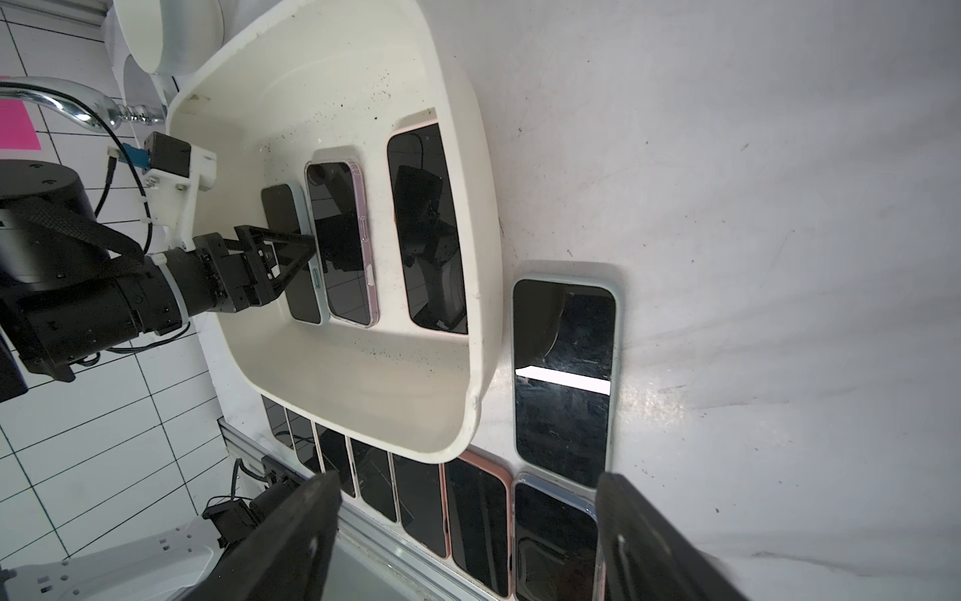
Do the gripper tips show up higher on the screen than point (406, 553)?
yes
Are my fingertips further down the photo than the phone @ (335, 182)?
yes
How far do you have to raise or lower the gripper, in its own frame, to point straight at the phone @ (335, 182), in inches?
1.6 in up
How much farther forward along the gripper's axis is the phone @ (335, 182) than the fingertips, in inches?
10.2 in
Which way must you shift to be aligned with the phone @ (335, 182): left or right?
left
